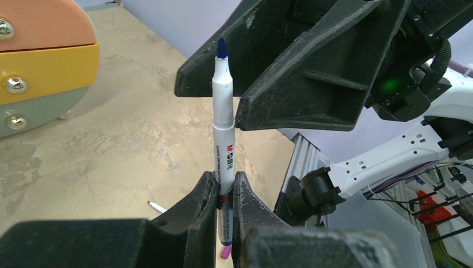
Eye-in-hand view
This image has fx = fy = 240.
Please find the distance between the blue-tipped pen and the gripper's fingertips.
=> 3.3 inches
